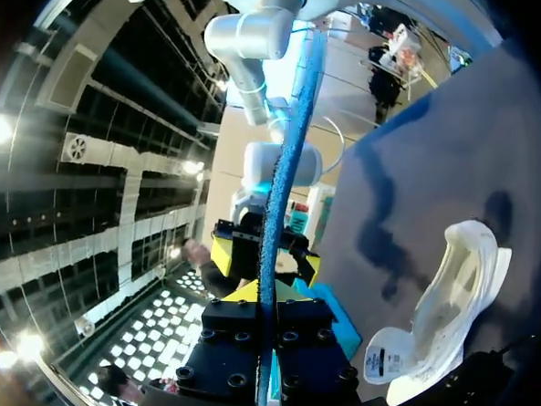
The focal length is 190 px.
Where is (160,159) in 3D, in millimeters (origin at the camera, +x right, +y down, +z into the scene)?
(-3567, -1440, 5417)

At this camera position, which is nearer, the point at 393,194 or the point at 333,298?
the point at 393,194

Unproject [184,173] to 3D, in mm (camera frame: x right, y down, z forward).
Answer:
(-3300, -1140, 6879)

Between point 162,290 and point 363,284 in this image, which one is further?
point 162,290

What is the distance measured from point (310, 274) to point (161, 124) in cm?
645.8

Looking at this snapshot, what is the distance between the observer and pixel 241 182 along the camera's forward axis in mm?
2237

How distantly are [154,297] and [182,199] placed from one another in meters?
4.442

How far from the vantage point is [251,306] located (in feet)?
0.256

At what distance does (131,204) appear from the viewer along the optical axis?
465.7cm

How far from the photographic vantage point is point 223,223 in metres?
0.254

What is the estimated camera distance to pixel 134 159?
4350 millimetres

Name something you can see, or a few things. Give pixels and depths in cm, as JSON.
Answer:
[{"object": "insole", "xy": [286, 165], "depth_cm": 7.6}]

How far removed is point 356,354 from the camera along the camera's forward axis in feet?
1.088

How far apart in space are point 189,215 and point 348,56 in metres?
7.919

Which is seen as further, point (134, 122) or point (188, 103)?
point (188, 103)

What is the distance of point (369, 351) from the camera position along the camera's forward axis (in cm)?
13.8

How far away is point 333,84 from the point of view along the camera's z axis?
2028 mm

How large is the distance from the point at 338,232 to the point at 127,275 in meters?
6.752
